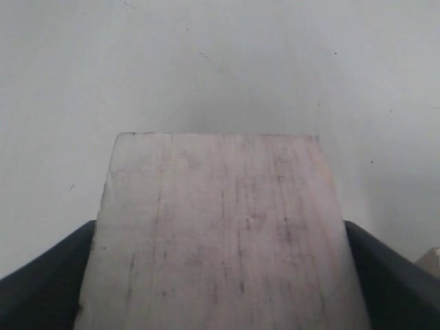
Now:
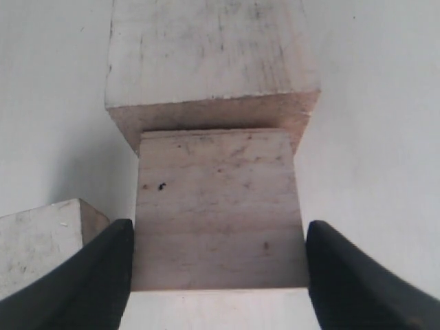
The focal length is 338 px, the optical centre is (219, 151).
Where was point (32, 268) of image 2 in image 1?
out of view
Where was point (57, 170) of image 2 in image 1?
out of view
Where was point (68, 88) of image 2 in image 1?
hidden
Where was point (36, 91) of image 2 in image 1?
hidden
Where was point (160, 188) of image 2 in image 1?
out of view
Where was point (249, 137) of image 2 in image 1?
out of view
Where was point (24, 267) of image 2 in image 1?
out of view
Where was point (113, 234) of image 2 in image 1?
on the gripper
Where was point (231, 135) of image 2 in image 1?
out of view
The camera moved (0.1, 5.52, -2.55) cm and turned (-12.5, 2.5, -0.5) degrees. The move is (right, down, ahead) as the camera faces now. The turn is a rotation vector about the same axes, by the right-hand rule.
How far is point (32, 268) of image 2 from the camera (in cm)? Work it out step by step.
In image 1: out of view, so can't triangulate
Estimated depth ≈ 13.7 cm
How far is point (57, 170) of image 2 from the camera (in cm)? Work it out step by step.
In image 1: out of view, so can't triangulate
Estimated depth ≈ 19.6 cm
